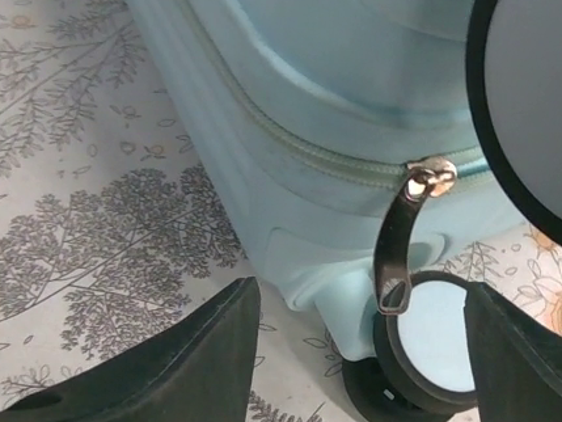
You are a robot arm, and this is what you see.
Is pixel (502,402) at a shallower depth than pixel (461,256)? Answer: Yes
Can you tell how far pixel (64,140) is from the camera? Tell me briefly. Answer: Close to 11 in.
Is it the case that pixel (197,396) lies farther from the camera than pixel (122,311)? Answer: No
Camera-to-pixel (208,294) range? Answer in a sentence. Answer: The camera is 10 in from pixel (208,294).
what depth is pixel (30,156) at
Tell me briefly. Answer: 11 in.
How far are pixel (502,402) and pixel (122,311) from each other? Tell me briefly. Answer: Best guess: 7 in.
